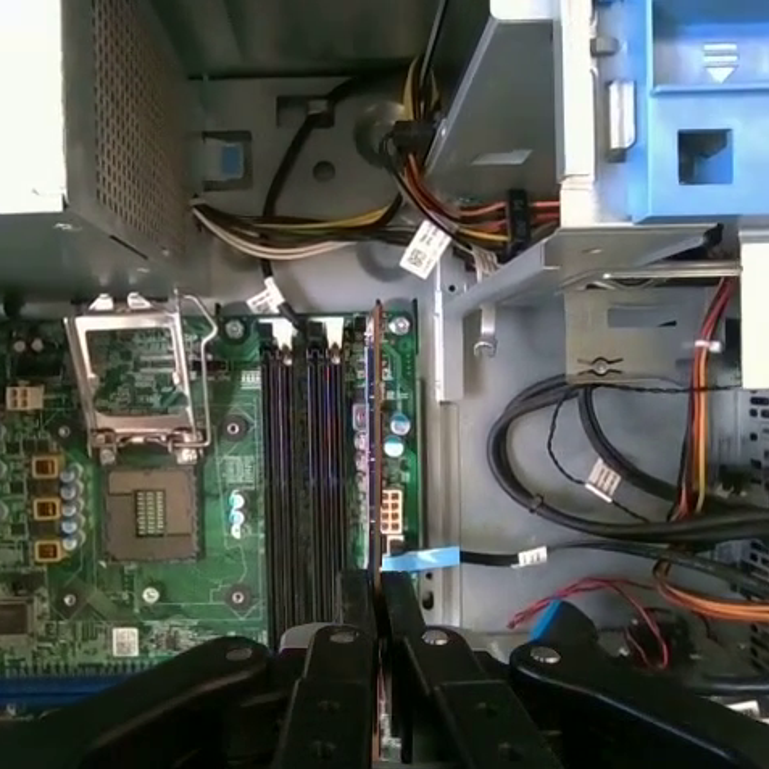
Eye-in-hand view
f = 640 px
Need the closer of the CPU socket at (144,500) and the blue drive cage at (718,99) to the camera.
The blue drive cage.
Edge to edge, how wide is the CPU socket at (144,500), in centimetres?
Approx. 4 cm.
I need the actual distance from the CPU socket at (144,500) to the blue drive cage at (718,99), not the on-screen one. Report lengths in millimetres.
Approx. 247 mm.
